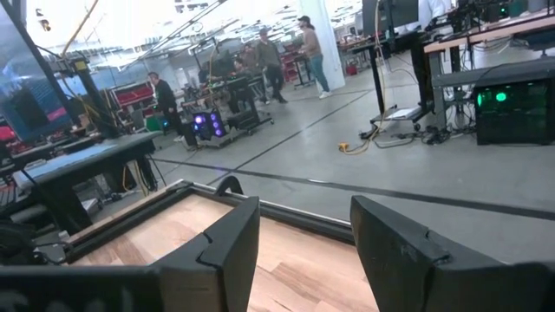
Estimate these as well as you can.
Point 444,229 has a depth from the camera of 1.57 m.
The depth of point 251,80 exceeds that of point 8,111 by 4.07 m.
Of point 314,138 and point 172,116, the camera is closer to point 314,138.
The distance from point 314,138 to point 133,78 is 3.63 m.
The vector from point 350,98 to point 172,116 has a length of 3.30 m.
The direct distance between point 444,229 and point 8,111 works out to 2.09 m.
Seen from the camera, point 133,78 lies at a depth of 5.14 m.
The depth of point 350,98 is 5.13 m.
